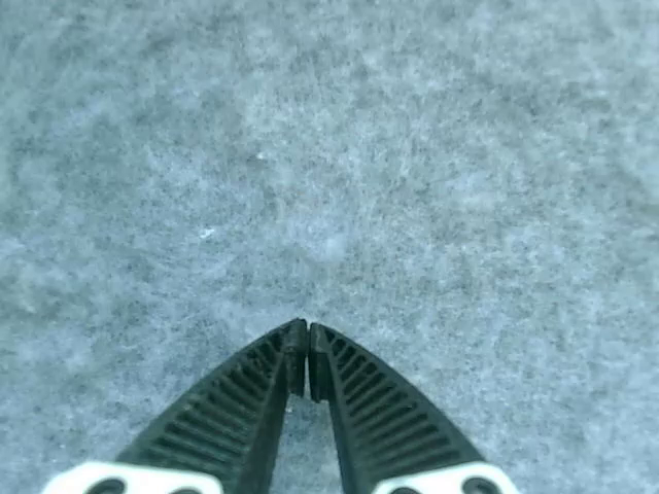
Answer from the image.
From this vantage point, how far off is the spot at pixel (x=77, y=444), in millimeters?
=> It's 136mm away.
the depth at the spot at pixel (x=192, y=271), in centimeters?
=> Roughly 14.0cm.
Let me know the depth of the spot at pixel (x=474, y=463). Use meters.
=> 0.076m.
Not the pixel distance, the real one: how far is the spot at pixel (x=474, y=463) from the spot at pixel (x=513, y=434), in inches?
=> Estimated: 2.3in.
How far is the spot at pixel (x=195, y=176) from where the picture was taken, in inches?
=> I'd say 5.7in.
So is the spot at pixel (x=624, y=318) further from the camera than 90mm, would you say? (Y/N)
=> Y
